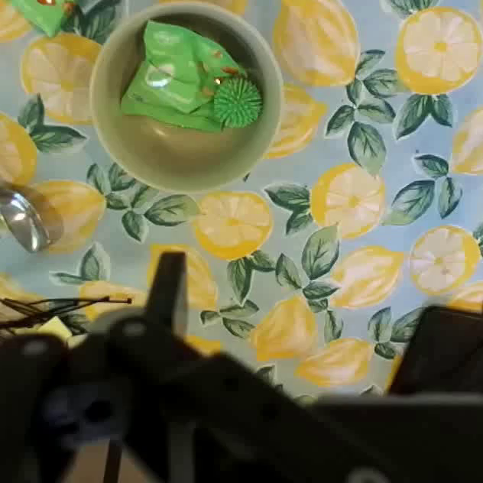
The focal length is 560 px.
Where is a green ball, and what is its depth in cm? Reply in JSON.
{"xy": [237, 102], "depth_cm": 44.3}
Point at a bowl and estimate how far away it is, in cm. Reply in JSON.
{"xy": [186, 160], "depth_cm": 47.9}
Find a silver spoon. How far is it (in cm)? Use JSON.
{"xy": [20, 214], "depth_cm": 49.5}
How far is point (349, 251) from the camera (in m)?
0.558
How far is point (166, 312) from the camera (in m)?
0.126
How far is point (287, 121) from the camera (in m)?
0.499
